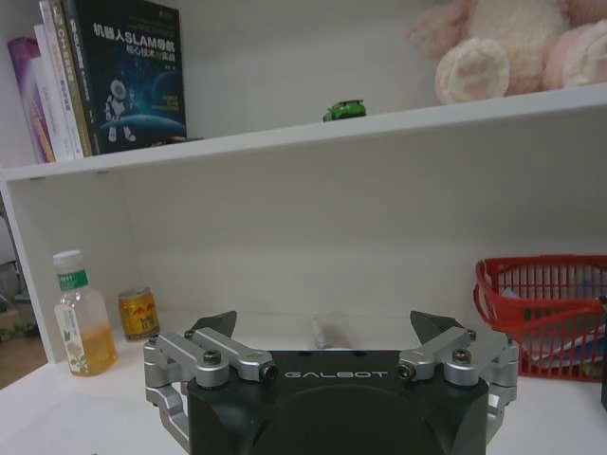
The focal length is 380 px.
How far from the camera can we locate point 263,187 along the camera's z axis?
2.327 feet

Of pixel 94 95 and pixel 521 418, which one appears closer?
pixel 521 418

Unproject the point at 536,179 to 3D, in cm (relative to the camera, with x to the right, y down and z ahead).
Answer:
(35.4, -8.0, 56.4)

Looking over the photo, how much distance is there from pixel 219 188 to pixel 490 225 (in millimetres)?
496

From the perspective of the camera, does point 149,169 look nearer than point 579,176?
No

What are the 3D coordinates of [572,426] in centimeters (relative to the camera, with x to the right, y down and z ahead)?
(28.4, 20.6, 39.1)

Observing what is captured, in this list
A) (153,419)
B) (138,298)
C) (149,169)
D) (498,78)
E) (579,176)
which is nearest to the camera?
(498,78)

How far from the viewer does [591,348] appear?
1.454 ft

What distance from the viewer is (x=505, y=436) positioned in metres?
0.387

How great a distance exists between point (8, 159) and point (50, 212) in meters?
0.107

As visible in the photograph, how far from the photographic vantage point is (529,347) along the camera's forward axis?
0.460 metres

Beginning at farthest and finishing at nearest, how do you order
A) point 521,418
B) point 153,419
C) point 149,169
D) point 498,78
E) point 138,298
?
point 149,169
point 138,298
point 153,419
point 521,418
point 498,78

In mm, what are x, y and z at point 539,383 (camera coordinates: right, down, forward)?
(294, 190, 462)

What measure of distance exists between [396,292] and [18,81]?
0.739m

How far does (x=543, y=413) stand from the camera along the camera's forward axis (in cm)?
41.2

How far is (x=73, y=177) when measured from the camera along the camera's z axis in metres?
0.706

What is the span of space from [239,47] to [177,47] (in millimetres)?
122

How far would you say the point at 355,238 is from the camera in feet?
2.212

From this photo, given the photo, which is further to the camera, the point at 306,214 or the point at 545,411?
the point at 306,214

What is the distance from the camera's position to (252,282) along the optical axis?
765 millimetres

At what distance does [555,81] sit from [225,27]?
21.04 inches

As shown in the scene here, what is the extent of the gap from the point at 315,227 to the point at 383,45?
0.327 metres

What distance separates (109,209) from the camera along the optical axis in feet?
2.571
